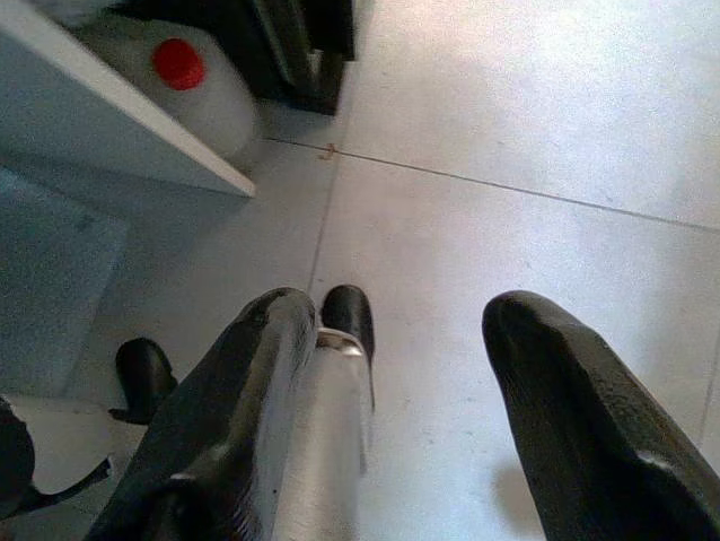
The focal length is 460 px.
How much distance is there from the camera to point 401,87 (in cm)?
63.6

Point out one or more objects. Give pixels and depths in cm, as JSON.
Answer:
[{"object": "grey-white ledge", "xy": [102, 111], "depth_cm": 31.7}, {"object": "red cap", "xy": [184, 85], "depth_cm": 42.4}]

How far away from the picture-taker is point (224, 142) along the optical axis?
1.668ft

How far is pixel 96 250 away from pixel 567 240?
25.78 inches

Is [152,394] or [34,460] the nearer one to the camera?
[34,460]

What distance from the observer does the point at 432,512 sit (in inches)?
24.80

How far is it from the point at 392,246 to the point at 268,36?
30.2 centimetres

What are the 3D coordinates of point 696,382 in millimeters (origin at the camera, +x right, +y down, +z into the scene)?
(465, 154, 630)

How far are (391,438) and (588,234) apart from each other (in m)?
0.392

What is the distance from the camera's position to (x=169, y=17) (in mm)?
435

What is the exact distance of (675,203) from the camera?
2.074 ft

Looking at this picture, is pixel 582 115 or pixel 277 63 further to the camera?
pixel 582 115

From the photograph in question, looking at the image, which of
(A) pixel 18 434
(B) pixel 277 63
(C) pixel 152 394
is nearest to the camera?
(A) pixel 18 434

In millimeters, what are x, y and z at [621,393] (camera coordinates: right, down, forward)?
(36, 17, 63)

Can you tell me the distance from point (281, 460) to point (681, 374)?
28.68 inches

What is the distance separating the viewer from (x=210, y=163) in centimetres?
47.9

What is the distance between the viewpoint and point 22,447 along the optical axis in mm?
323

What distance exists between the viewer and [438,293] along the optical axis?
2.075ft
